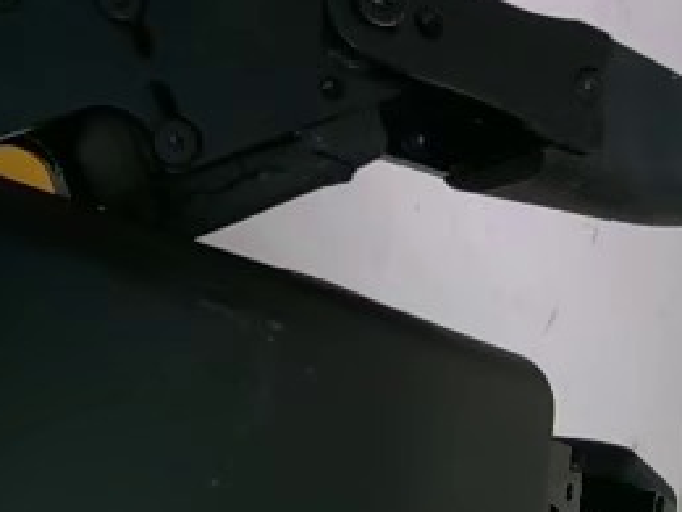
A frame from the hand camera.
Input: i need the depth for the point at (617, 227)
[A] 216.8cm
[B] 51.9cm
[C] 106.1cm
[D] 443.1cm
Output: [B] 51.9cm
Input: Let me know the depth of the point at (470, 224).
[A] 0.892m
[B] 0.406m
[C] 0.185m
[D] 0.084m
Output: [B] 0.406m
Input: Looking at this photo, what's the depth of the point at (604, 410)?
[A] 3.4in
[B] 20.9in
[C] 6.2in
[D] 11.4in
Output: [B] 20.9in
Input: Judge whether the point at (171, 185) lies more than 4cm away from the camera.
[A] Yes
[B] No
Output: [A] Yes
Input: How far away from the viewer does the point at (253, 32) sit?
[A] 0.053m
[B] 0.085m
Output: [B] 0.085m
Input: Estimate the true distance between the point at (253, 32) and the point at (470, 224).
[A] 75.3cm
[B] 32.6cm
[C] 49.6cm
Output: [B] 32.6cm
